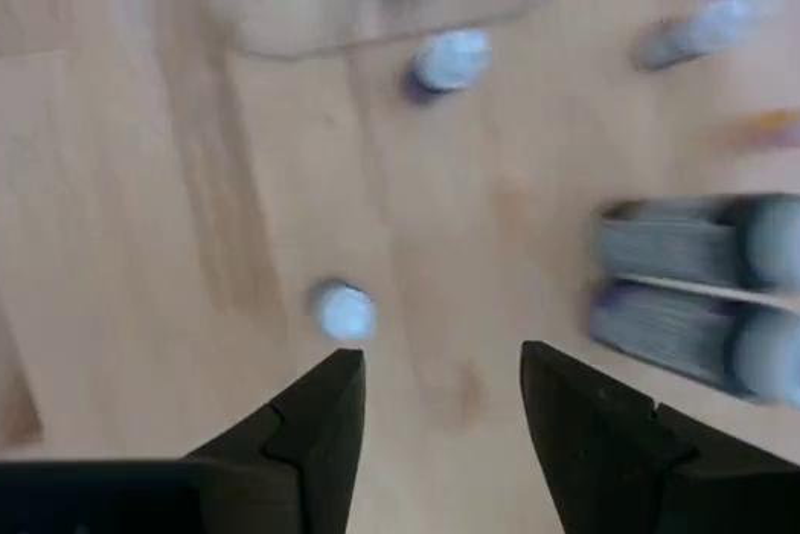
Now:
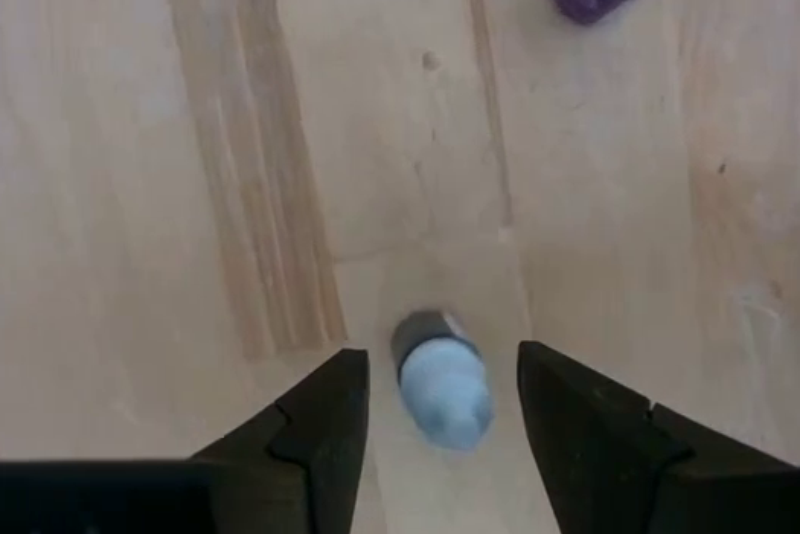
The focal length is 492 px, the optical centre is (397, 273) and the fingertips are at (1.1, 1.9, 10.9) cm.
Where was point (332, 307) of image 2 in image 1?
[271, 276]
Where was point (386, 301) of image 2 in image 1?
[306, 270]
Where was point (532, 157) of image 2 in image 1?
[396, 182]
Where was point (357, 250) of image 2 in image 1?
[287, 240]
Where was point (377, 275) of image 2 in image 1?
[300, 255]
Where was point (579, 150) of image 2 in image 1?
[425, 177]
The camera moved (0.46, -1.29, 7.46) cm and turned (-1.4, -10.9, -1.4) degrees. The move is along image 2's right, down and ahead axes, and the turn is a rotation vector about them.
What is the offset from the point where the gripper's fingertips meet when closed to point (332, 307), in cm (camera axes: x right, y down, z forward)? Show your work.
Match in image 1: (271, 276)
Lens distortion: small
With the camera's turn undone = (271, 276) rotated by (1.4, 10.9, 1.4) degrees = (367, 262)
Parallax in y = 262 − 307 = -45 px
Pixels from centre = 262 − 273 = -11 px
Depth = (focal length × move down − pixels from centre × move ahead) ÷ parallax = (492 × (-1.29) − (-11) × 7.46) ÷ (-45) = (-634.68 − (-82.06)) ÷ (-45) = -552.62 ÷ (-45) = 12.3 cm
Right of the camera = (x − centre x) × depth ÷ focal length = (332 − 397) × 12.3 ÷ 492 = -1.6 cm
Down from the camera = (y − centre y) × depth ÷ focal length = (307 − 273) × 12.3 ÷ 492 = 0.9 cm
From the fingertips = (right, down, depth) − fingertips = (-1.6, 0.9, 12.3) − (1.1, 1.9, 10.9) = (-2.7, -1.0, 1.4) cm
Would the fingertips close on that exact spot? no
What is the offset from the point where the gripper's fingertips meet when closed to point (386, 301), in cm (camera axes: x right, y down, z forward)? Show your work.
Match in image 1: (306, 270)
Lens distortion: small
With the camera's turn undone = (306, 270) rotated by (1.4, 10.9, 1.4) degrees = (401, 257)
Parallax in y = 257 − 301 = -44 px
Pixels from centre = 257 − 273 = -16 px
Depth = (focal length × move down − pixels from centre × move ahead) ÷ parallax = (492 × (-1.29) − (-16) × 7.46) ÷ (-44) = (-634.68 − (-119.36)) ÷ (-44) = -515.32 ÷ (-44) = 11.7 cm
Right of the camera = (x − centre x) × depth ÷ focal length = (386 − 397) × 11.7 ÷ 492 = -0.3 cm
Down from the camera = (y − centre y) × depth ÷ focal length = (301 − 273) × 11.7 ÷ 492 = 0.7 cm
From the fingertips = (right, down, depth) − fingertips = (-0.3, 0.7, 11.7) − (1.1, 1.9, 10.9) = (-1.4, -1.2, 0.8) cm
Would the fingertips close on that exact spot? maybe
